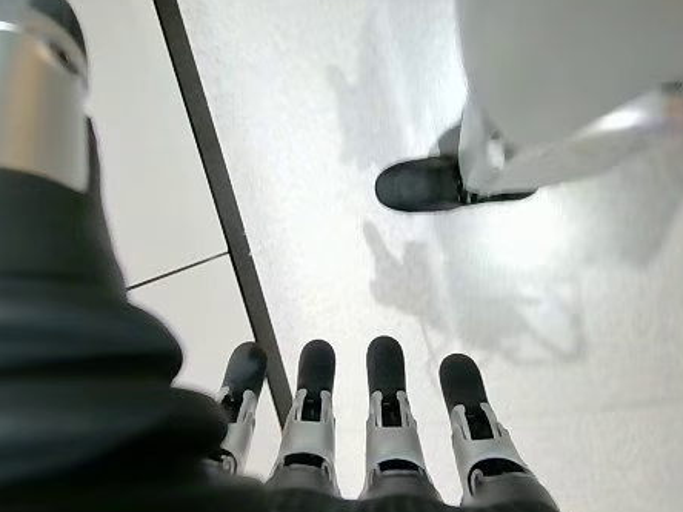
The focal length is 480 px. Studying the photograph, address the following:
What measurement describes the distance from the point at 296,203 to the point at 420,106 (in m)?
0.184

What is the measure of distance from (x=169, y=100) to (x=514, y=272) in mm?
420

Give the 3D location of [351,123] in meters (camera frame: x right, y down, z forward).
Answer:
(0.010, -0.153, 0.560)

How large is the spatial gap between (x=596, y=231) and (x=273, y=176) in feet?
1.226

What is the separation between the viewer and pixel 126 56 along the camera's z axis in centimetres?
43.8

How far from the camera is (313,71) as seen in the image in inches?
22.03

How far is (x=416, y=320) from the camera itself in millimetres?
596

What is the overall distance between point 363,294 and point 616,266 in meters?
0.281

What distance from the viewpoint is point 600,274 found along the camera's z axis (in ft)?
1.800

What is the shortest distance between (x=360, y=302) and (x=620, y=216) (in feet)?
0.989

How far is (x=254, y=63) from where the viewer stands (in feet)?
1.878

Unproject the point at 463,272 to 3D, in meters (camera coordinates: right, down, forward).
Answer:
(0.144, 0.021, 0.575)

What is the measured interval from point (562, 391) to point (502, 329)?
100 millimetres

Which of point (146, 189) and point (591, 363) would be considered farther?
point (591, 363)

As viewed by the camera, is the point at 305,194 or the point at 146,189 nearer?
the point at 146,189

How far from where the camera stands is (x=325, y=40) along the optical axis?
1.805ft

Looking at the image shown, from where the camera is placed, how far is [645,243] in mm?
534

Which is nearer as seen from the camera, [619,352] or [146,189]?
[146,189]

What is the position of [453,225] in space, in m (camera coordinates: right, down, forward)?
(0.129, -0.035, 0.564)

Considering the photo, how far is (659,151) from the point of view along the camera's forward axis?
513 millimetres

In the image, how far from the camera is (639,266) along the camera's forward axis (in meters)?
0.540
